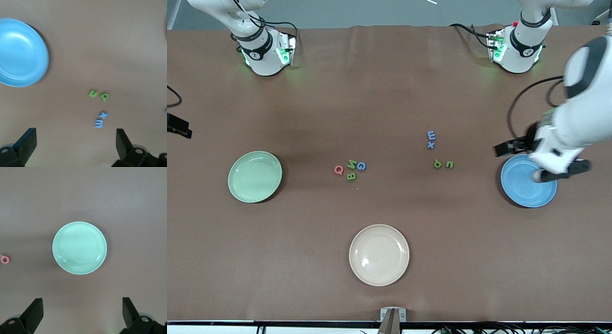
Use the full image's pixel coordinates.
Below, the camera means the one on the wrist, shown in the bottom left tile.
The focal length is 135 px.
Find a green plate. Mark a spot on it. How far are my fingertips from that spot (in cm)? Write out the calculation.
Where the fingertips would meet: at (82, 300), depth ≈ 16.4 cm
Green plate: at (79, 248), depth ≈ 51.4 cm
Ahead = object depth - fingertip depth = 51.4 - 16.4 = 35.0 cm
Right of the fingertips ≈ -3.4 cm
Down from the fingertips ≈ -7.1 cm
Straight-line distance = sqrt(ahead^2 + right^2 + down^2) = sqrt(35.0^2 + (-3.4)^2 + (-7.1)^2) = 35.9 cm
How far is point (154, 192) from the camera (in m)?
0.46
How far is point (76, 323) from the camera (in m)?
0.61
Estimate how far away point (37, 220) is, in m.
0.49
